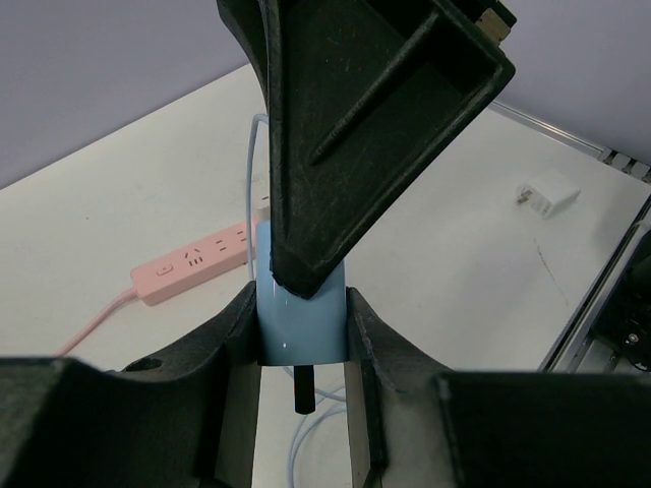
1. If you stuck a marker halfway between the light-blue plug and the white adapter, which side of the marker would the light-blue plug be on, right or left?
left
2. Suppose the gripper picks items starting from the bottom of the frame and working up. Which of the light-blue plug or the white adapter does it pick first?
the light-blue plug
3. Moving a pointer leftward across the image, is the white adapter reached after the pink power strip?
no
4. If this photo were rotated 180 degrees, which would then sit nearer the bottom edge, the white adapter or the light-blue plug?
the white adapter
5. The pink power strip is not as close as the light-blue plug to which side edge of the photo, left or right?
right
